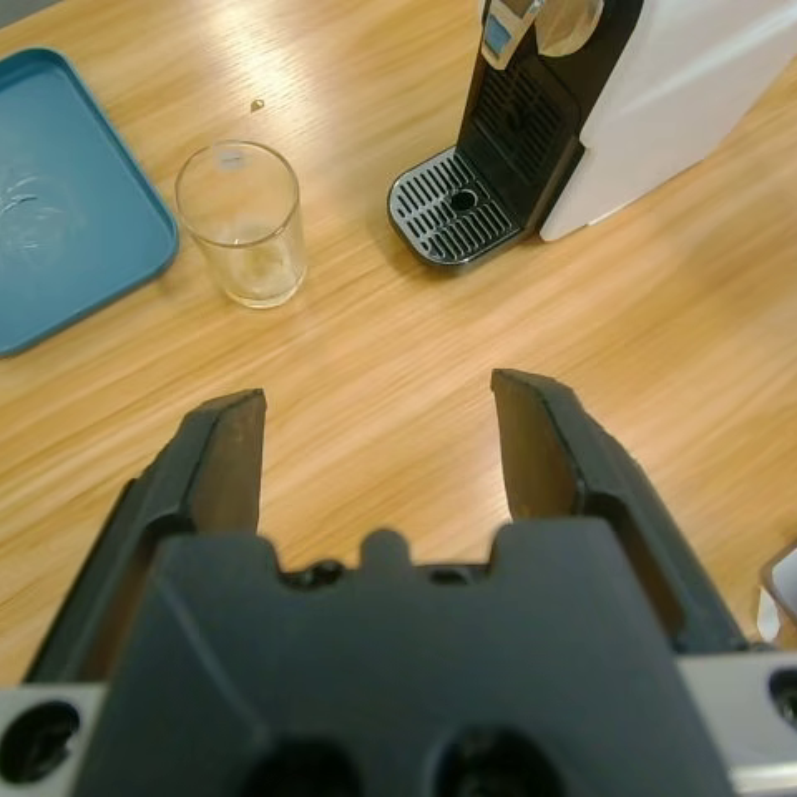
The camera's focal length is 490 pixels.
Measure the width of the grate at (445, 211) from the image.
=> 7.1 cm
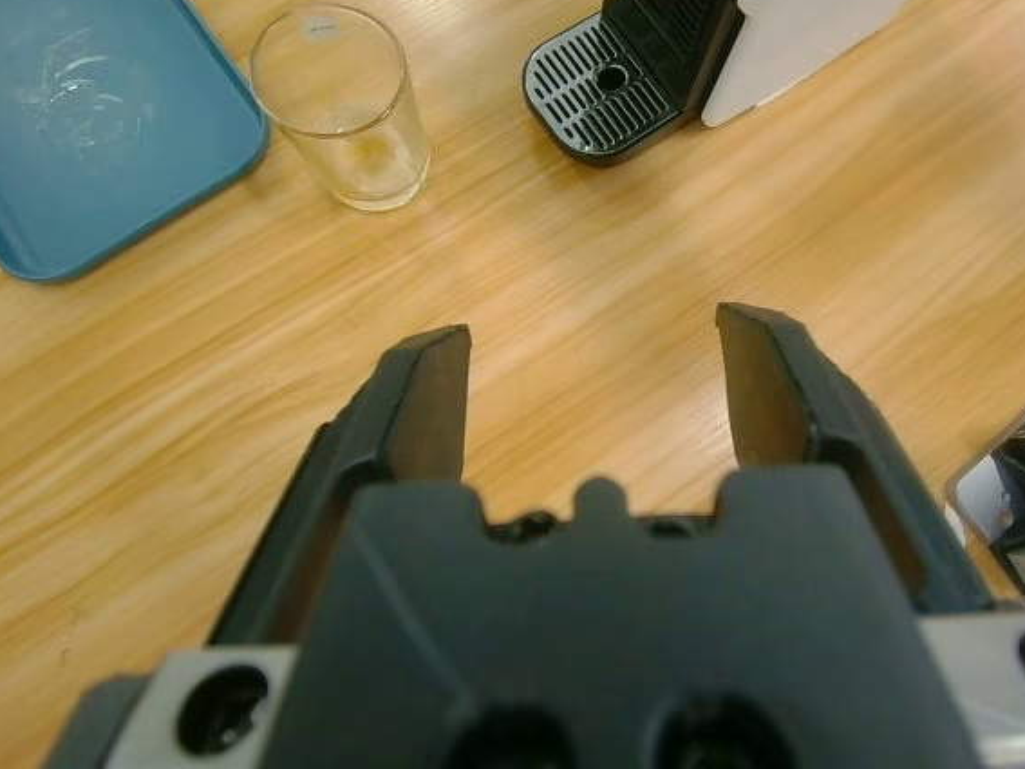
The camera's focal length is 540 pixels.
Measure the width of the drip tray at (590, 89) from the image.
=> 7.2 cm
